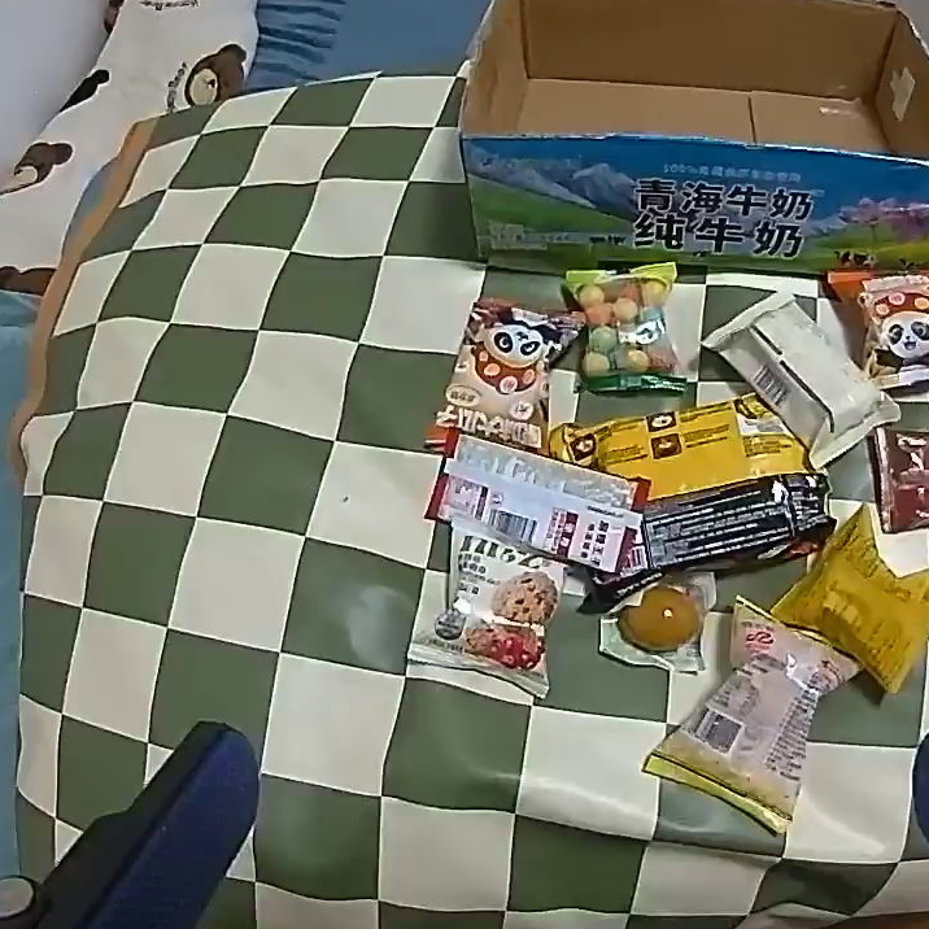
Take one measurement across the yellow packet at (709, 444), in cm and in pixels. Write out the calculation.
Actual size ≈ 13.2 cm
Endpoints: (585, 466), (791, 431)
Size in pixels = sqrt((791 - 585)^2 + (466 - 431)^2) = 209 px
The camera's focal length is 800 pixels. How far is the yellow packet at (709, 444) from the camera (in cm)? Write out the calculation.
Depth = focal length * actual size / size in pixels = 800 * 13.2 / 209 = 50.5 cm
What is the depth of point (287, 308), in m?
0.568
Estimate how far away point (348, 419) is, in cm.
53.2
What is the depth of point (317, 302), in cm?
56.9
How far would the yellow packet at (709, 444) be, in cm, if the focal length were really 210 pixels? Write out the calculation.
Depth = focal length * actual size / size in pixels = 210 * 13.2 / 209 = 13.3 cm
